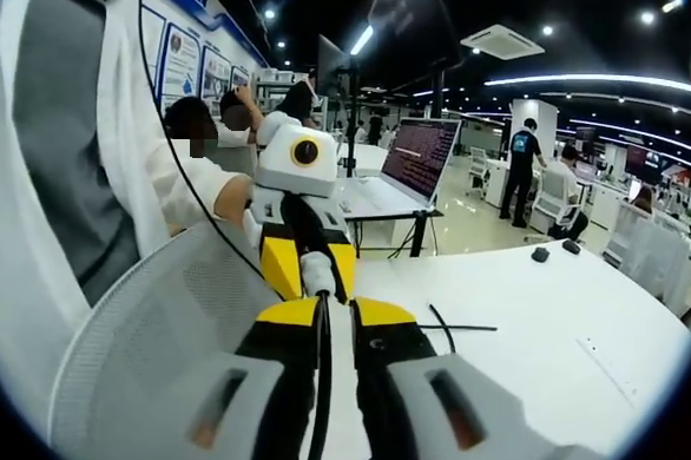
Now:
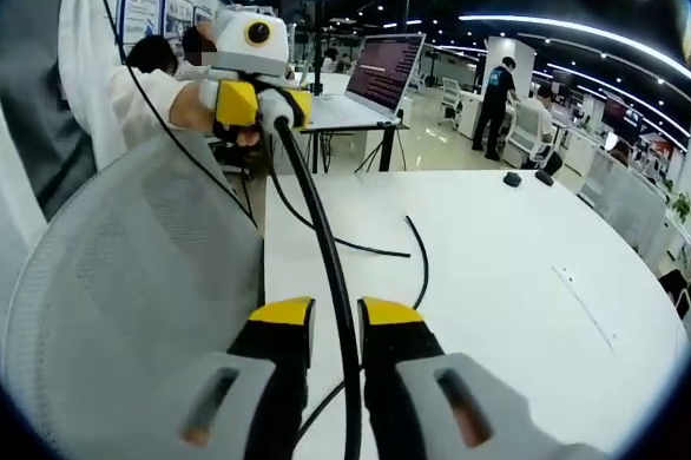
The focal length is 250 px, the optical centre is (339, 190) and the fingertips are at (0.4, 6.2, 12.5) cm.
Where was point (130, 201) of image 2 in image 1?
[172, 287]
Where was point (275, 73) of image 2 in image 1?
[321, 194]
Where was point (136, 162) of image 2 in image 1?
[179, 250]
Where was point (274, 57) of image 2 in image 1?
[321, 177]
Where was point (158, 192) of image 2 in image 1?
[199, 278]
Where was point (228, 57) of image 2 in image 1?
[275, 175]
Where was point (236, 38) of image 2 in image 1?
[283, 156]
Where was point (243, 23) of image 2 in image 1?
[290, 140]
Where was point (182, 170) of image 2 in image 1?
[223, 257]
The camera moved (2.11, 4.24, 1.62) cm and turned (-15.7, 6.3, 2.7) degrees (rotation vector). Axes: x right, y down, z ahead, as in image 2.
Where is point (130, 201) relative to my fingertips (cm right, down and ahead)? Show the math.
In image 1: (172, 287)
Lens distortion: too large to triangulate
Depth by eye ≈ 18.4 cm
Right of the camera ≈ -20.8 cm
Down from the camera ≈ 1.1 cm
From the fingertips = (right, down, depth) − fingertips = (-20.8, 1.1, 18.4) − (0.4, 6.2, 12.5) = (-21.2, -5.1, 5.9) cm
Between the fingers? no
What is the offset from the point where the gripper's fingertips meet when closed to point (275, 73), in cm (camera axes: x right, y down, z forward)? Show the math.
In image 1: (321, 194)
Lens distortion: too large to triangulate
Depth by eye ≈ 21.8 cm
Right of the camera ≈ -6.2 cm
Down from the camera ≈ -11.3 cm
From the fingertips = (right, down, depth) − fingertips = (-6.2, -11.3, 21.8) − (0.4, 6.2, 12.5) = (-6.6, -17.5, 9.3) cm
Between the fingers? no
